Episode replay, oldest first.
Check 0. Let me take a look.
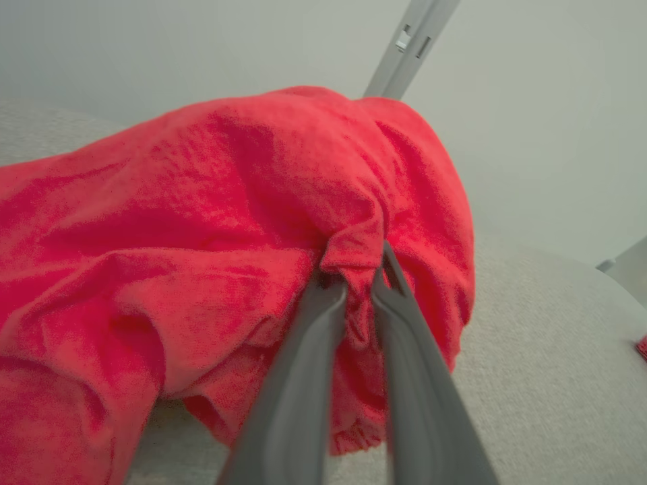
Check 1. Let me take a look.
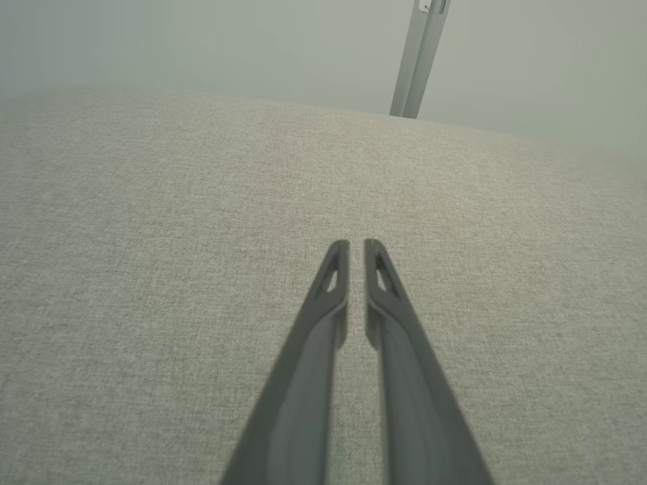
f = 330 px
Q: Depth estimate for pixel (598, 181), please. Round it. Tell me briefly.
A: The distance between the lens and pixel (598, 181) is 33 cm.
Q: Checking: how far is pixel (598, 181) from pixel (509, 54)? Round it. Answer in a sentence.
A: The direct distance between pixel (598, 181) and pixel (509, 54) works out to 45 cm.
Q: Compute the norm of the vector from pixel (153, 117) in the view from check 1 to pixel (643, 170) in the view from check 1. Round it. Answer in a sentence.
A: The actual distance between pixel (153, 117) in the view from check 1 and pixel (643, 170) in the view from check 1 is close to 57 cm.
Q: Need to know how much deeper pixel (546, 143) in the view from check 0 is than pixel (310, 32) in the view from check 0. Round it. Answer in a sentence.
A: Seen from the camera, pixel (546, 143) in the view from check 0 lies further off than pixel (310, 32) in the view from check 0 by about 19 cm.
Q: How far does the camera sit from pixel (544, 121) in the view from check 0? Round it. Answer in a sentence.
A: Pixel (544, 121) in the view from check 0 sits 60 cm from the camera.
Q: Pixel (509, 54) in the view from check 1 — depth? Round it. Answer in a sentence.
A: Relative to the camera, pixel (509, 54) in the view from check 1 sits at a depth of 63 cm.
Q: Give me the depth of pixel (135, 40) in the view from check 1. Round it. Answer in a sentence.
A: Along the camera's viewing axis, pixel (135, 40) in the view from check 1 is 59 cm out.
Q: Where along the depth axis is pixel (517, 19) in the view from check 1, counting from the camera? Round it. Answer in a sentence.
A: Pixel (517, 19) in the view from check 1 appears at a camera distance of 58 cm.
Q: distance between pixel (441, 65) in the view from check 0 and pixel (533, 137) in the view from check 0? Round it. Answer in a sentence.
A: distance from pixel (441, 65) in the view from check 0 to pixel (533, 137) in the view from check 0 is roughly 27 cm
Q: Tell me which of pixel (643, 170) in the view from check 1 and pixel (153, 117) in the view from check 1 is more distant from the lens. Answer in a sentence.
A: Looking at pixel (643, 170) in the view from check 1 and pixel (153, 117) in the view from check 1, the one further back is pixel (643, 170) in the view from check 1.
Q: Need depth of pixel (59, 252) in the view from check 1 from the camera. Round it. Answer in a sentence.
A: The z-distance from the camera to pixel (59, 252) in the view from check 1 is 19 cm.
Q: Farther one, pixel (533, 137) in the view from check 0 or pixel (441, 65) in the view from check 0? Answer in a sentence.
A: Of the pair pixel (533, 137) in the view from check 0 and pixel (441, 65) in the view from check 0, the one farther out is pixel (533, 137) in the view from check 0.
